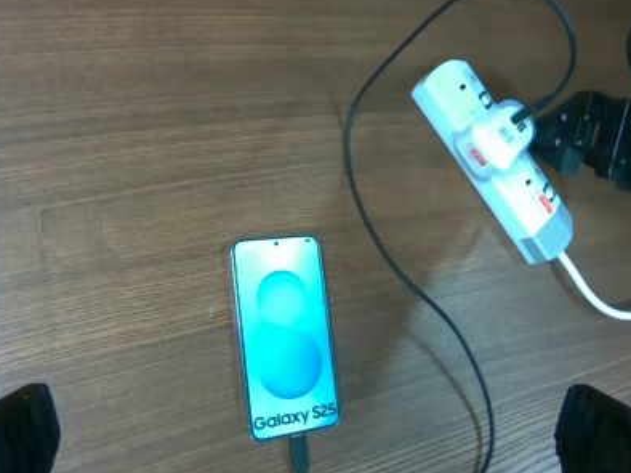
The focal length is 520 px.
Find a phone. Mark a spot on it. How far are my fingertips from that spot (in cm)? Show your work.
Where the fingertips would meet: at (308, 411), depth ≈ 9.5 cm
Phone: at (282, 308), depth ≈ 39.2 cm
Ahead = object depth - fingertip depth = 39.2 - 9.5 = 29.7 cm
Right of the fingertips ≈ -2.2 cm
Down from the fingertips ≈ 2.7 cm
Straight-line distance = √(ahead² + right² + down²) = √(29.7² + (-2.2)² + 2.7²) = 29.9 cm
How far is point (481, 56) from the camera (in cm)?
52.7
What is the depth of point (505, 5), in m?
0.555
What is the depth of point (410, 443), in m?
0.419
